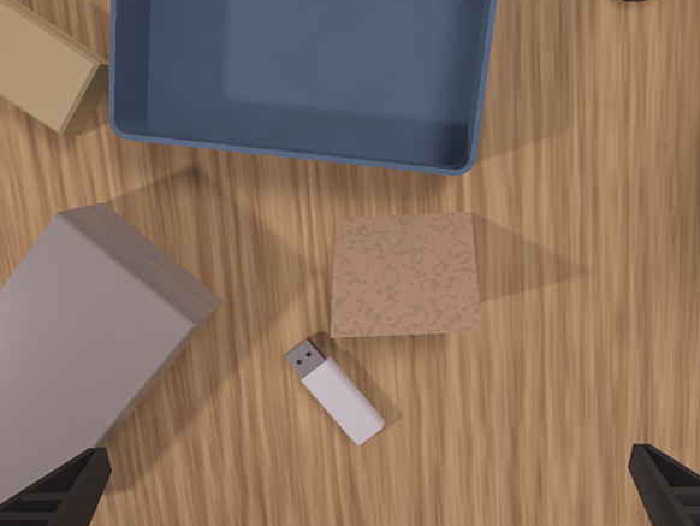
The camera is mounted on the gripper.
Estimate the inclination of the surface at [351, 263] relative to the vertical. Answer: 46°
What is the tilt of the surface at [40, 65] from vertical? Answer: 90°
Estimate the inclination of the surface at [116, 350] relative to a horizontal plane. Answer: 0°
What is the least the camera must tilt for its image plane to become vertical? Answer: 77°
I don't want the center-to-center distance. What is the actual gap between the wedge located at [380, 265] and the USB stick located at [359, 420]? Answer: 0.7 inches
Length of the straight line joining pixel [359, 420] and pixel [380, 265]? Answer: 2.7 inches
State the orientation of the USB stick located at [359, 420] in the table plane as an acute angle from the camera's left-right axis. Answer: 50°
